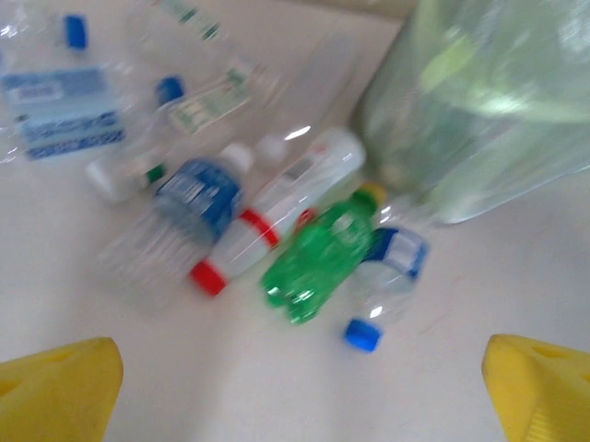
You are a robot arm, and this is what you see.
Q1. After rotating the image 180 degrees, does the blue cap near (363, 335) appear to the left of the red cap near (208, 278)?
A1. yes

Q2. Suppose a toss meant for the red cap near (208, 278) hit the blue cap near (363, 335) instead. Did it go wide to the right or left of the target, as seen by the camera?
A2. right

